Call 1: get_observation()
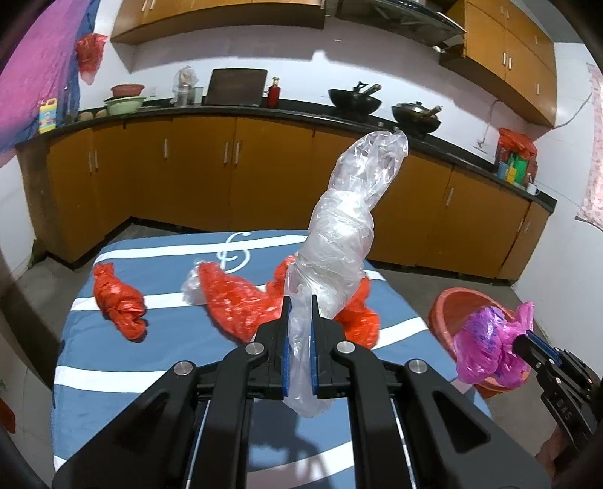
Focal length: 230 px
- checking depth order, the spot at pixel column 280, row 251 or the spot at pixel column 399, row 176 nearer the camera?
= spot at pixel column 280, row 251
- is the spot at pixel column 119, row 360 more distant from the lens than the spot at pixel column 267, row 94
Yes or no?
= No.
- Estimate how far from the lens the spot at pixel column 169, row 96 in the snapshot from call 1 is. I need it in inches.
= 53.1
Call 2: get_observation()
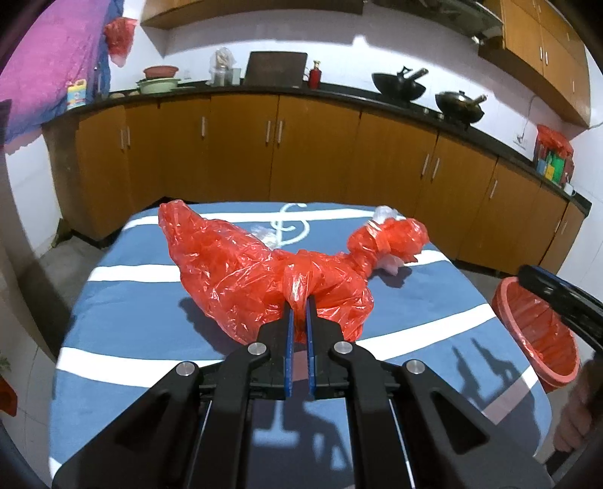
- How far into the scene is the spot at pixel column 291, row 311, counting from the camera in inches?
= 4.2
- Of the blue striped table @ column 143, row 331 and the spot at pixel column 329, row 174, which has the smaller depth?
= blue striped table @ column 143, row 331
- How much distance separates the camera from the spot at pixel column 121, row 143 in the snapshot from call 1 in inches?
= 39.4
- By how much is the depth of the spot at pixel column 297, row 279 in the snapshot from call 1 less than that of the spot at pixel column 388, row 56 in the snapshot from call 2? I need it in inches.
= 37.4
